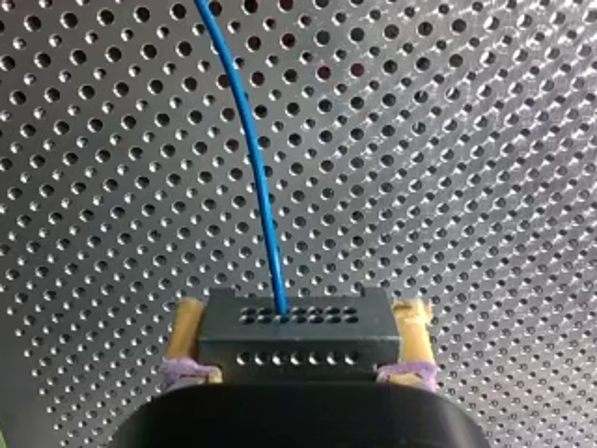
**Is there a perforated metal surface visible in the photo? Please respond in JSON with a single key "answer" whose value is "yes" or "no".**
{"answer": "yes"}

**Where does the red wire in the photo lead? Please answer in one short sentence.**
The wire is blue rather than red, and it leads into the top of the dark connector block.

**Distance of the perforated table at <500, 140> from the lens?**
It's about 0.377 m away.

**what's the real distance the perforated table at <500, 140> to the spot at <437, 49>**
Looks like 0.078 m.

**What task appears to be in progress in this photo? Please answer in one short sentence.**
A wire appears to be being inserted into, or removed from, a connector block held by the gripper.

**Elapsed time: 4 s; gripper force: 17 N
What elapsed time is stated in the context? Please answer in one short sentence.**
The stated elapsed time is 4 s.

